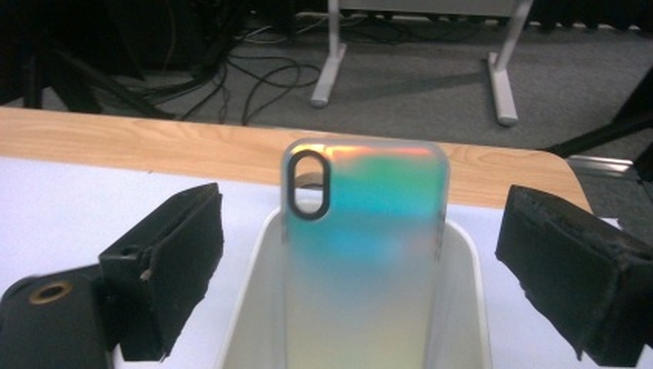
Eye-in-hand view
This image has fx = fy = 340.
**Determine the distance from the white tray at column 470, row 292 to the spot at pixel column 130, row 100. (in metres)**
Estimated: 1.526 m.

**Under 0.2 m from the camera, the white tray at column 470, row 292? Yes or no?**
Yes.

**For the spot at pixel column 607, row 163 and the spot at pixel column 130, row 100, which is farther from the camera?**
That's the spot at pixel column 130, row 100.

**Please give distance of the spot at pixel column 128, row 197 from the spot at pixel column 635, row 85. (in metres)**
Estimated: 1.947 m.

**What distance is the spot at pixel column 62, row 22 from the camera at? (in metres)**
That's 1.202 m.

**Looking at this photo, what's the depth of the spot at pixel column 635, row 85? (in metres)**
That's 1.440 m.

**Is the spot at pixel column 190, row 97 nearer to the point the photo was taken from than the spot at pixel column 470, row 209? Yes or no?**
No.

